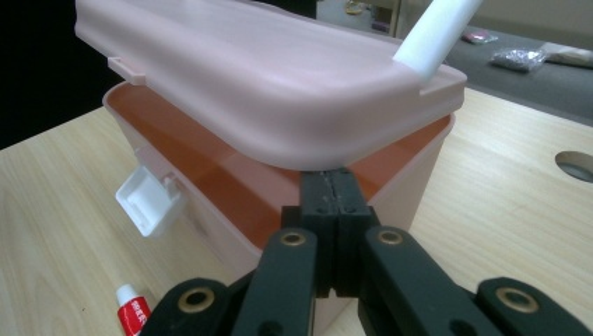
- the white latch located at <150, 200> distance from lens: 17 centimeters
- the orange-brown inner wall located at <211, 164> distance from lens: 35 centimeters
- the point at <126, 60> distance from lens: 18 centimeters
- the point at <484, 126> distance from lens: 38 centimeters
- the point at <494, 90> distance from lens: 161 centimeters
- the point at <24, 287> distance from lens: 26 centimeters
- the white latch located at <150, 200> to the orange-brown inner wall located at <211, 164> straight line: 17 centimeters
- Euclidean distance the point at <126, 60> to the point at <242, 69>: 12 centimeters
